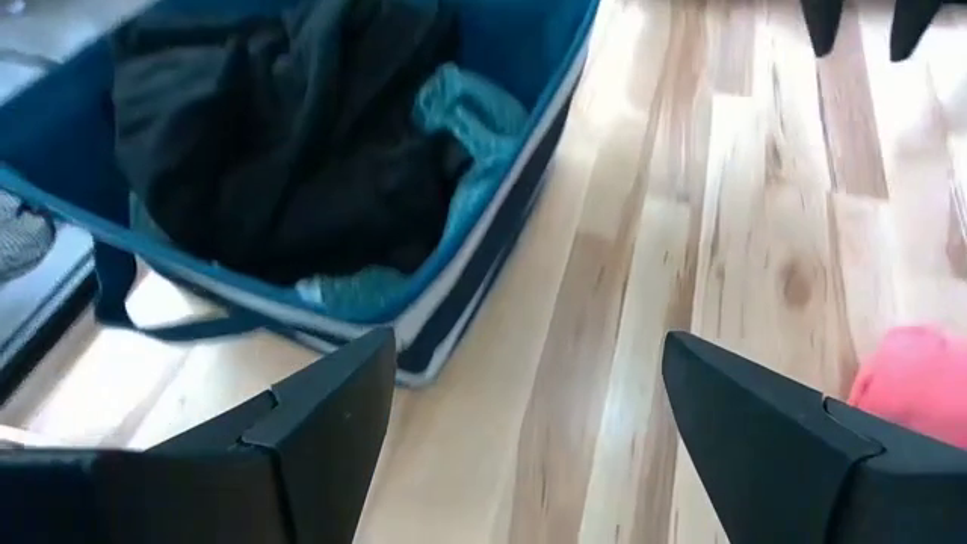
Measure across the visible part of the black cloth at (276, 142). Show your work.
True size ≈ 16.7 cm
Edge pixels: (117, 154), (422, 133)
Size in the image = sqrt((422 - 117)^2 + (154 - 133)^2) = 306 px
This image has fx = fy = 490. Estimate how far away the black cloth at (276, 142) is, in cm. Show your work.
Depth = focal length * true size / size in the image = 490 * 16.7 / 306 = 26.7 cm
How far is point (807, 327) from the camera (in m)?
0.314
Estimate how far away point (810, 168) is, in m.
0.390
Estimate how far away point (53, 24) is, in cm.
225.5
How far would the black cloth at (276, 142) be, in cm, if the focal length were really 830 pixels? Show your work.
Depth = focal length * true size / size in the image = 830 * 16.7 / 306 = 45.3 cm
